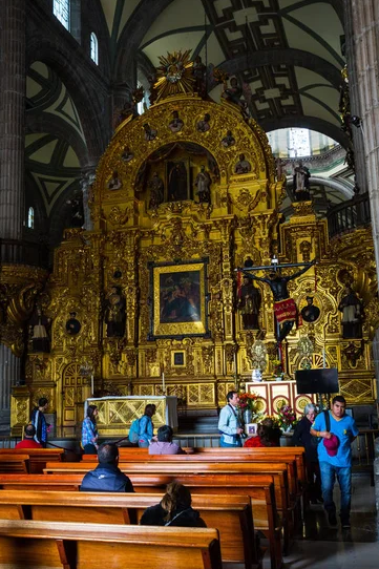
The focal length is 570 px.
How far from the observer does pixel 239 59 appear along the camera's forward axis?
85.7ft

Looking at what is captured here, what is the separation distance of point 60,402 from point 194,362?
3.95 metres

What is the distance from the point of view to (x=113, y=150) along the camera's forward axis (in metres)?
17.5

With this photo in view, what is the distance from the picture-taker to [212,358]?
49.8ft

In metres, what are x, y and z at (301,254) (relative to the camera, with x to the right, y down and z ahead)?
(3.00, -0.80, 15.15)

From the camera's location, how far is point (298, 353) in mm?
14475

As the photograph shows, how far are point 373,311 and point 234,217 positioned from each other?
452 cm

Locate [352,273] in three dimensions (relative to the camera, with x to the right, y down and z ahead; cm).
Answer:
(412, -28, 1436)

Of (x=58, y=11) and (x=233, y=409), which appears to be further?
(x=58, y=11)

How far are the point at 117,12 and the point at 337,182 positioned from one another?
53.9ft

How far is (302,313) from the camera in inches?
580

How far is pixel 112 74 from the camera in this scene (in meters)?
23.1

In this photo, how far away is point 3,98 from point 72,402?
875 centimetres

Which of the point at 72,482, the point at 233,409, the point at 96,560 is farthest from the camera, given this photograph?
the point at 233,409

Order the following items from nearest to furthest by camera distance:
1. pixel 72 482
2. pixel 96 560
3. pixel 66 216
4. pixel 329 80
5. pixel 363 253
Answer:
pixel 96 560 < pixel 72 482 < pixel 363 253 < pixel 329 80 < pixel 66 216

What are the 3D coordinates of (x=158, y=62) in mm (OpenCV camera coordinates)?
(-1444, -10191, 26282)

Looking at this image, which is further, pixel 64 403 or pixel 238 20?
pixel 238 20

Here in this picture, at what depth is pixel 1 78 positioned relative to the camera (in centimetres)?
1619

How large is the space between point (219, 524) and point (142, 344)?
12.2 metres

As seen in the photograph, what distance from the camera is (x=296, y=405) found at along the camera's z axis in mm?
12430

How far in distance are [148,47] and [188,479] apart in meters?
24.0

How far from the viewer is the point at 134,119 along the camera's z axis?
1748cm

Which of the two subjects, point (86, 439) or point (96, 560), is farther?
point (86, 439)
